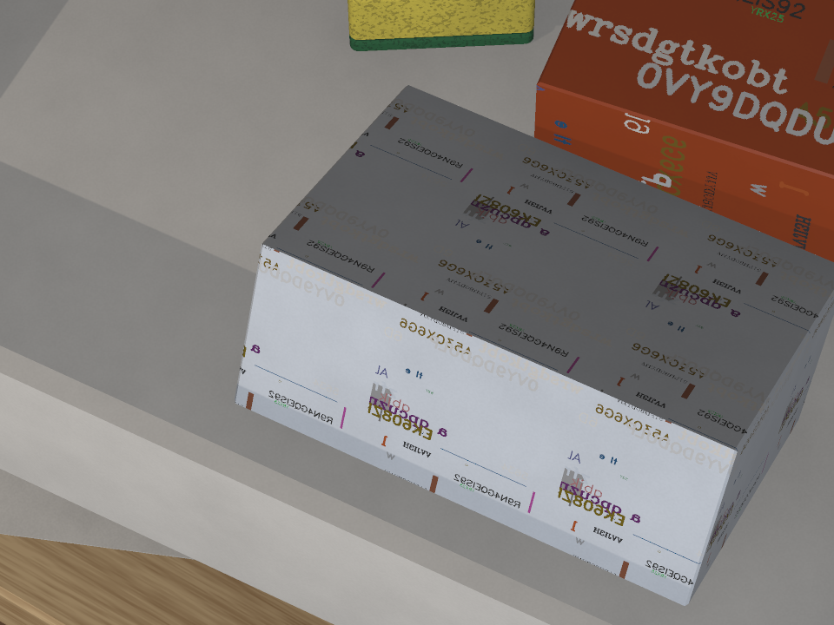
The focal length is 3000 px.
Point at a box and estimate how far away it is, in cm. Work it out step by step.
Position in the image: (537, 339)
Edge pixels: (284, 219), (783, 445)
Span in the image = sqrt((783 - 284)**2 + (445 - 219)**2) = 548 px
Actual span ~ 17.8 cm
Depth = focal length * actual span / span in the image = 3000 * 17.8 / 548 = 97.4 cm
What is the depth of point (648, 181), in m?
0.984
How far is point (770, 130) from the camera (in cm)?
95.0
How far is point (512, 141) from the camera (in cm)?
97.0
